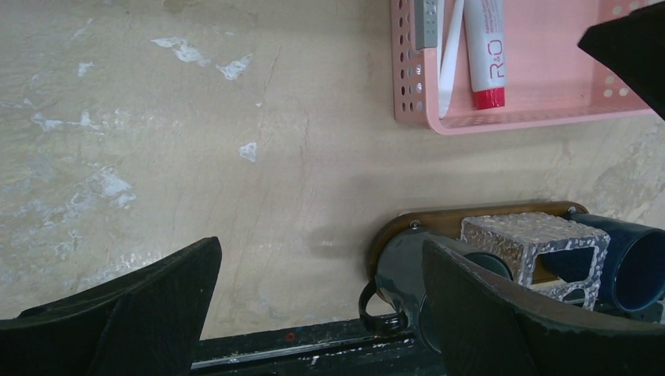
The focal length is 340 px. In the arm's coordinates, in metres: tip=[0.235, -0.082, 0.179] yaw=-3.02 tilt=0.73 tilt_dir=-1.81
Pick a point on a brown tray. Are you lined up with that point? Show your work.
Brown tray: pixel (439, 221)
Where the gripper would land if lowered vertically: (270, 186)
Gap right in the image ≈ 0.167 m
Gap up in the image ≈ -0.038 m
Image right, in the arm's axes = (cos(yaw), sin(yaw)) = (cos(-3.02), sin(-3.02)) = (-0.993, -0.121)
Image up, in the arm's axes = (-sin(yaw), cos(yaw)) = (0.121, -0.993)
Move = gap right × image right + gap up × image up = 0.167 × (-0.993, -0.121) + (-0.038) × (0.121, -0.993) = (-0.170, 0.018) m
Goal = tip + move = (0.235, -0.082) + (-0.170, 0.018) = (0.065, -0.064) m
Length of the move = √((-0.170)² + 0.018²) = 0.171 m
Lined up (within 0.02 m)? 0.171 ≥ 0.02, so no
